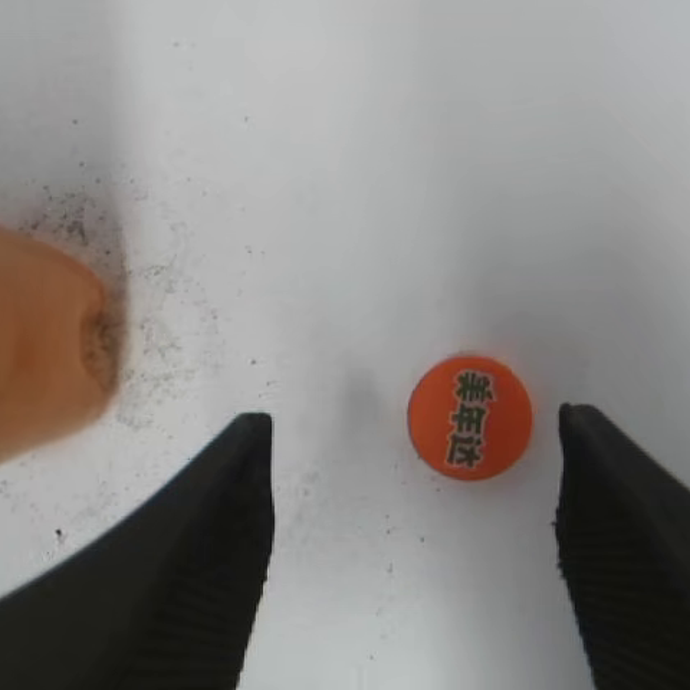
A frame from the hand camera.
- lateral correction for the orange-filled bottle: Left.
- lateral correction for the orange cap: Right.
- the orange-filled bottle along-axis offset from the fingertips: 3.4 cm.
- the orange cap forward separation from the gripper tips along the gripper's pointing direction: 3.3 cm.
